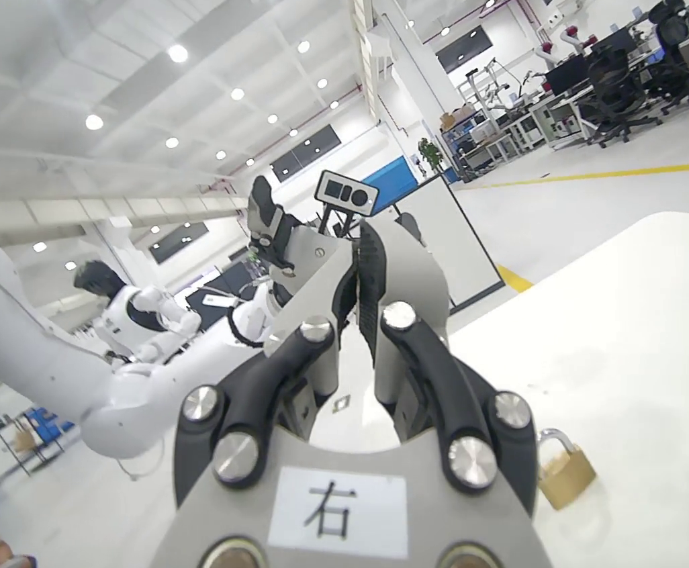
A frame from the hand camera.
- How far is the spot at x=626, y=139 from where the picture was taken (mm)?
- 3110mm.
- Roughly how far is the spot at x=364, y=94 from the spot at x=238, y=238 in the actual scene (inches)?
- 149.0in.
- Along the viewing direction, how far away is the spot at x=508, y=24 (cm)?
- 552.1cm.
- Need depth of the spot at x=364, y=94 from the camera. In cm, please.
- 588.6cm.
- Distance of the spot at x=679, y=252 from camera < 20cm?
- No.
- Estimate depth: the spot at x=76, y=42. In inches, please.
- 102.7in.
